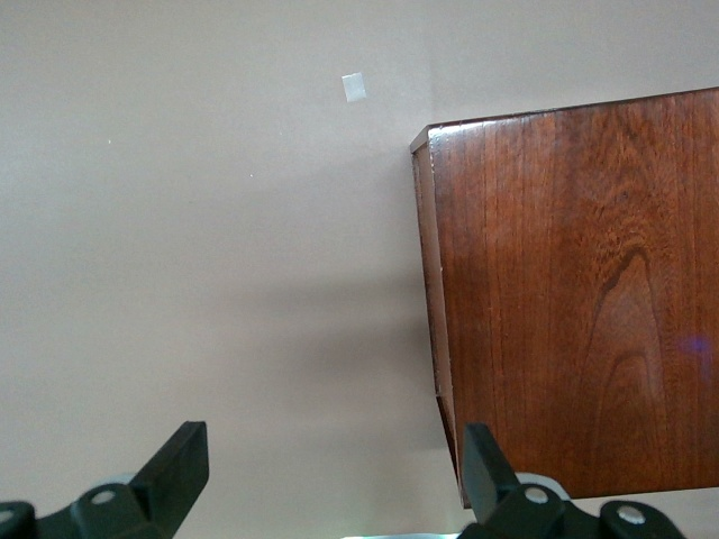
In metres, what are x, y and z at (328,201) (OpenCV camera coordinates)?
(-0.044, -0.092, 0.552)

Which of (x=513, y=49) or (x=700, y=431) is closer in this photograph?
(x=700, y=431)

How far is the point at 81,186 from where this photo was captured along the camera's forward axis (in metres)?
0.558

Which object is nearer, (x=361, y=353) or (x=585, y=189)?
(x=585, y=189)

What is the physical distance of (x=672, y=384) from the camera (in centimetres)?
37.1

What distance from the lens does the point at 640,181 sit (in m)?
0.335

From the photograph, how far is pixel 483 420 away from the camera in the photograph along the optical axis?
1.254 feet

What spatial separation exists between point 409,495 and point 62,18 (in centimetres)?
77.1

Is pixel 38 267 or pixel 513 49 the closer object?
pixel 513 49

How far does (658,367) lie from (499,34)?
398 mm

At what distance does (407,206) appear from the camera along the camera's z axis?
550 millimetres

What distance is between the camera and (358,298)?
22.69 inches

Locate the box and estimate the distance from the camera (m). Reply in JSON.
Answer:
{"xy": [573, 292], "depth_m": 0.355}

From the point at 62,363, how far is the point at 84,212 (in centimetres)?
22.0

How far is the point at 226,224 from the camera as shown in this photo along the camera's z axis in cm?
56.2

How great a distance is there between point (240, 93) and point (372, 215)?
0.218 metres

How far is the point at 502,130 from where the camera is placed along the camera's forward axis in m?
0.330

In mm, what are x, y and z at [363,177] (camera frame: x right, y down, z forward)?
(1, -121, 545)
